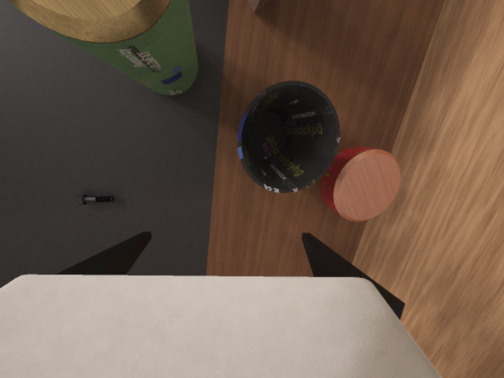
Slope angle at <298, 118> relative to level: 79 deg
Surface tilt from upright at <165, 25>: 0 deg
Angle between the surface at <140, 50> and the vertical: 0 deg
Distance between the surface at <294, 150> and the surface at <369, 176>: 9.0 cm
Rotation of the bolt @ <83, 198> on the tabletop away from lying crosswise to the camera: 4 deg
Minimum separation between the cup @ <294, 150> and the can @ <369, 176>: 5.1 cm
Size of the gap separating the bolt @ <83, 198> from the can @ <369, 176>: 22.3 cm
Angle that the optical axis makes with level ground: 68 deg
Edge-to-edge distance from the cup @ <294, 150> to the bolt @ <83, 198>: 13.3 cm
